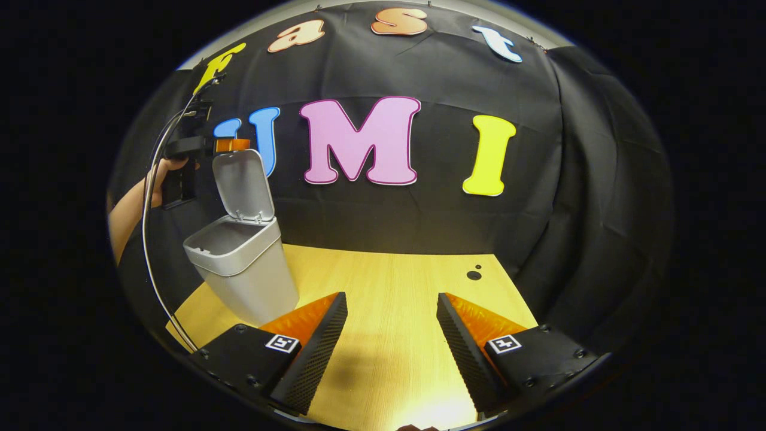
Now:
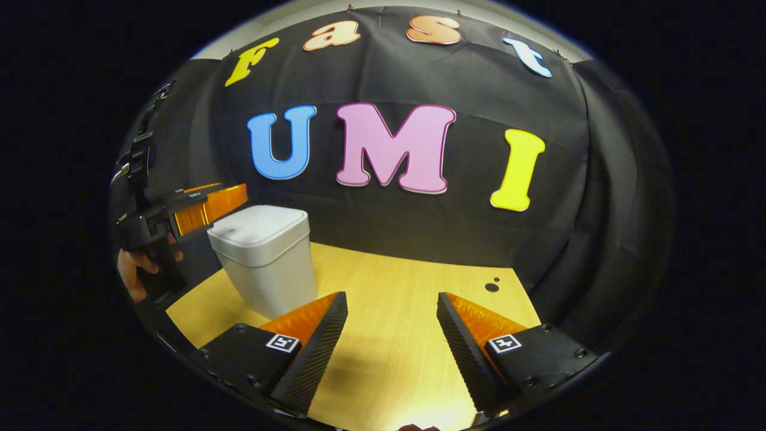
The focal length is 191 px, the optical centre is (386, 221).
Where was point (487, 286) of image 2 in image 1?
[469, 274]
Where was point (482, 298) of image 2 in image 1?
[465, 288]
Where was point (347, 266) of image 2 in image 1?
[325, 265]
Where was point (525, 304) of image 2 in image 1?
[510, 291]
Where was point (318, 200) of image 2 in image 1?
[288, 201]
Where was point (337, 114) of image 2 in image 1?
[300, 113]
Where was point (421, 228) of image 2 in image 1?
[395, 221]
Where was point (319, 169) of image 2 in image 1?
[287, 170]
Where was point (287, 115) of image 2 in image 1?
[252, 118]
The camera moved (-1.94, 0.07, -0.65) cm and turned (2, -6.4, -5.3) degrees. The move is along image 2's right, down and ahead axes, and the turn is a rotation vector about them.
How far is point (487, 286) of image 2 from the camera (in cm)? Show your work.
Match in image 1: (469, 274)
Lens distortion: too large to triangulate
Estimated depth ≈ 57.7 cm
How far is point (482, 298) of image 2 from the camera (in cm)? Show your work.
Match in image 1: (465, 288)
Lens distortion: too large to triangulate
Estimated depth ≈ 52.2 cm
